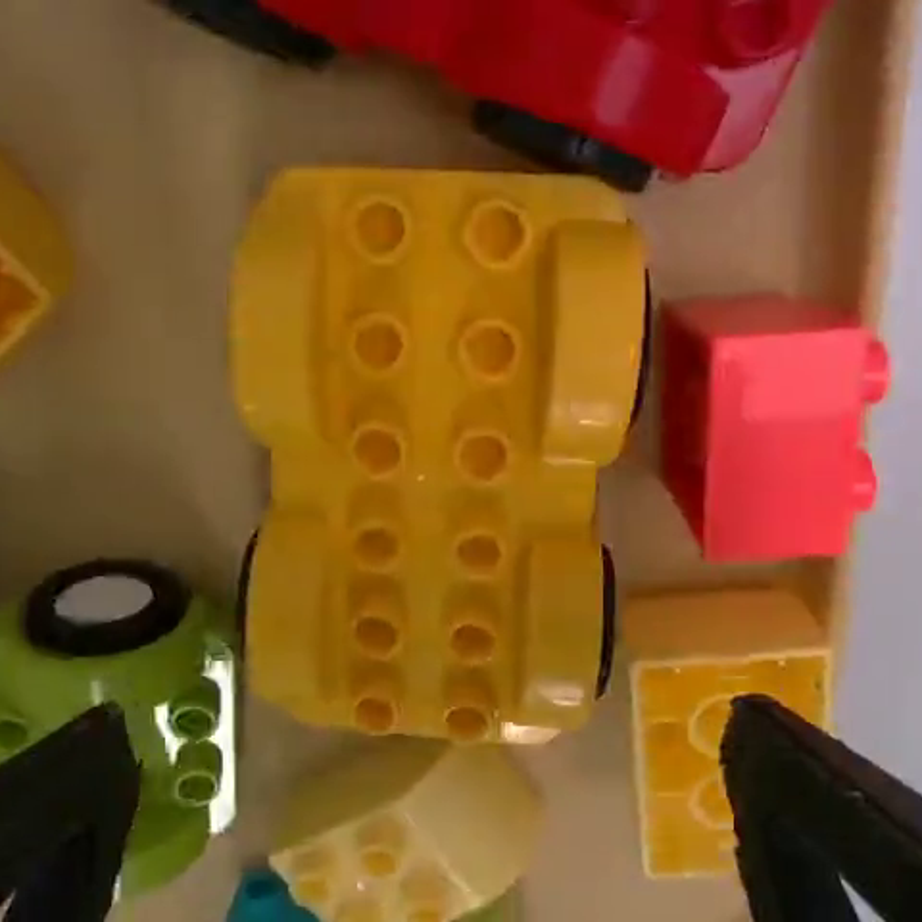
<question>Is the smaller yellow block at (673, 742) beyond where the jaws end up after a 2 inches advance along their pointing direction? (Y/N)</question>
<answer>N</answer>
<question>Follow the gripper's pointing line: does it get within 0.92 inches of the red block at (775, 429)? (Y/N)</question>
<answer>N</answer>
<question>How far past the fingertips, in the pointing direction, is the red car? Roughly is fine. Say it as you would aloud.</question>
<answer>One inch</answer>
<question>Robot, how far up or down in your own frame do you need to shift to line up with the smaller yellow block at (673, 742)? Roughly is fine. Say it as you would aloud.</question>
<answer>Down one inch</answer>
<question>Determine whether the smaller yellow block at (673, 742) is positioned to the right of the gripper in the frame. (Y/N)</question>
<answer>Y</answer>
